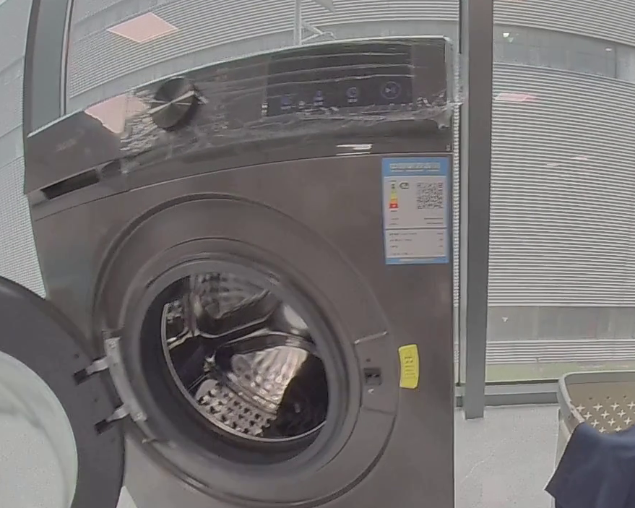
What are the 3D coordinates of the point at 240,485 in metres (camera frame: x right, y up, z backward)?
(-0.138, -0.332, -0.516)

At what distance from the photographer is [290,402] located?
2.070ft

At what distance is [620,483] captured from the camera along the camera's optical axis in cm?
30.5

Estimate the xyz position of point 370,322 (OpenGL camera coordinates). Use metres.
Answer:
(0.057, -0.075, -0.420)

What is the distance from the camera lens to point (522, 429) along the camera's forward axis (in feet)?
2.964

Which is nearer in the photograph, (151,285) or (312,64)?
(312,64)

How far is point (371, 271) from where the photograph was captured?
15.95 inches

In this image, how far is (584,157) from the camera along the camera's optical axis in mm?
958

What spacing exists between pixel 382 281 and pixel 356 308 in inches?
1.81

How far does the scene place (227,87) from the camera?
42.2cm

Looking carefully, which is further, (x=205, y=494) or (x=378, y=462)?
(x=205, y=494)

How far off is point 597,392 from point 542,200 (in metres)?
0.657

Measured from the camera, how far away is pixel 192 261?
0.472 metres

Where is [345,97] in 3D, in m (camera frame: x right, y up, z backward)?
(0.021, 0.154, -0.382)

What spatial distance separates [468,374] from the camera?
1011 mm

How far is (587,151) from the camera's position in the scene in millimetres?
953

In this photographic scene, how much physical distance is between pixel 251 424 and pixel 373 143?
59.4cm

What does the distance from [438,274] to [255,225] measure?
209 mm

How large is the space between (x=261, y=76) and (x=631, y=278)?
4.005ft

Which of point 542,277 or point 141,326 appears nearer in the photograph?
point 141,326

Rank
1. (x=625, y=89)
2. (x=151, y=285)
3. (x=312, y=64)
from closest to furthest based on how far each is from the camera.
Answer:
(x=312, y=64), (x=151, y=285), (x=625, y=89)

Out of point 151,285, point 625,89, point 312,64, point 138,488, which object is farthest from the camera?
point 625,89

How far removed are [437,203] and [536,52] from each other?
93.2 cm
